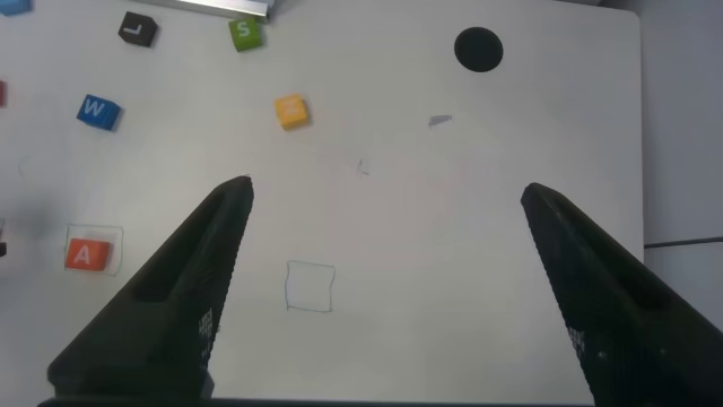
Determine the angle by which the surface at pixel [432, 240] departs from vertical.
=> About 90 degrees.
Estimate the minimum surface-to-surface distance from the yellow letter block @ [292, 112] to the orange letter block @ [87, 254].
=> About 8.4 inches.
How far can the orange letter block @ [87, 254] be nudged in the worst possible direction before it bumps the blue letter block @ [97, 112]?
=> About 4.7 inches.
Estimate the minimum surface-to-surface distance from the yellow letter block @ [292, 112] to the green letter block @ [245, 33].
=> About 2.9 inches.
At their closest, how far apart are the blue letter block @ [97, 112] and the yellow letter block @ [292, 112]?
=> About 6.7 inches.
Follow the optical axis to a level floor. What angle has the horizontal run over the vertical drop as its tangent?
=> About 10 degrees.
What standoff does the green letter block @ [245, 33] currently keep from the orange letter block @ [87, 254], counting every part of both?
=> About 9.8 inches.
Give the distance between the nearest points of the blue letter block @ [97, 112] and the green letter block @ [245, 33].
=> About 5.6 inches.
